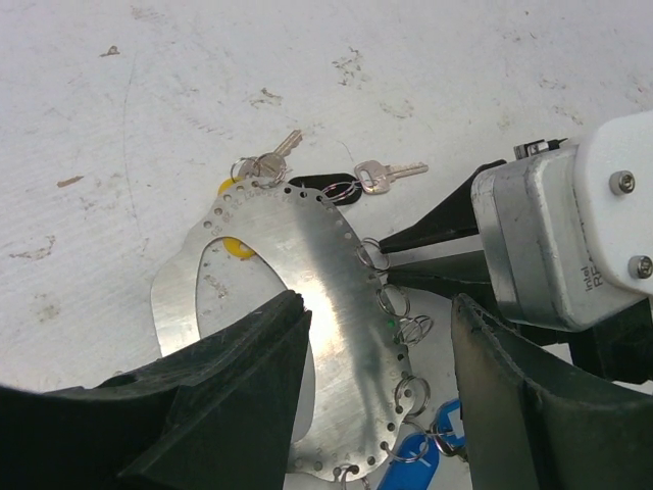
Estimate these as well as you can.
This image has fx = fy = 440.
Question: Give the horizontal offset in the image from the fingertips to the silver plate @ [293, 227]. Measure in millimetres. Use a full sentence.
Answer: Relative to the jaws, the side-to-side position of the silver plate @ [293, 227] is 54 mm to the left.

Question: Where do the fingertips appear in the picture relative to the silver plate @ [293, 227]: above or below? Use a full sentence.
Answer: In the picture, the fingertips are below the silver plate @ [293, 227].

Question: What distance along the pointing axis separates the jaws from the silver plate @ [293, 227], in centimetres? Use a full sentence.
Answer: In the pointing direction, the distance still to close between the jaws and the silver plate @ [293, 227] is 9.4 cm.

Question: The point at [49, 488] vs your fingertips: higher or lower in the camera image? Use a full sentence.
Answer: The point at [49, 488] is lower in the camera image.

